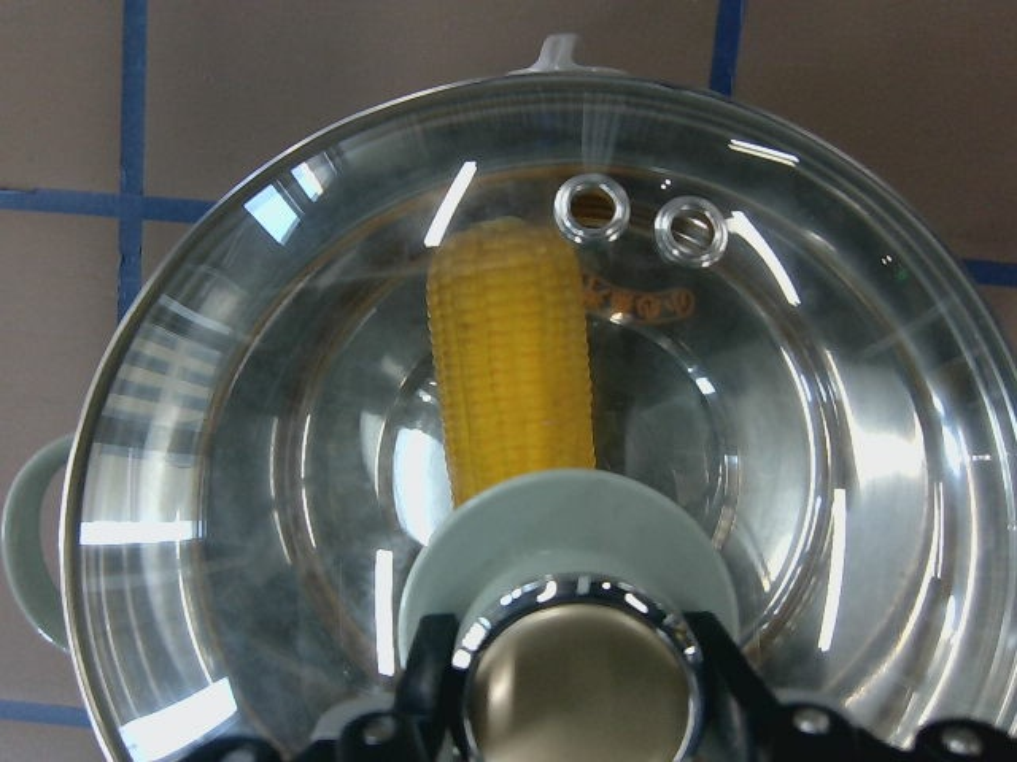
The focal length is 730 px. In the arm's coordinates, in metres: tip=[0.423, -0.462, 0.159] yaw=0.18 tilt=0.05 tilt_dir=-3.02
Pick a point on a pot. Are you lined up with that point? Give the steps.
Pot: at (803, 365)
Going straight down, the gripper lands at: (567, 651)
Gap right in the image ~ 0.076 m
Gap up in the image ~ 0.055 m
Image right, in the arm's axes = (cos(yaw), sin(yaw)) = (cos(0.18), sin(0.18)) = (0.984, 0.179)
Image up, in the arm's axes = (-sin(yaw), cos(yaw)) = (-0.179, 0.984)
Move = gap right * image right + gap up * image up = 0.076 * (0.984, 0.179) + 0.055 * (-0.179, 0.984) = (0.065, 0.068) m
Goal = tip + move = (0.423, -0.462) + (0.065, 0.068) = (0.488, -0.394) m
Distance to move = sqrt(0.065**2 + 0.068**2) = 0.094 m
Lined up (within 0.02 m)? 0.094 >= 0.02, so no
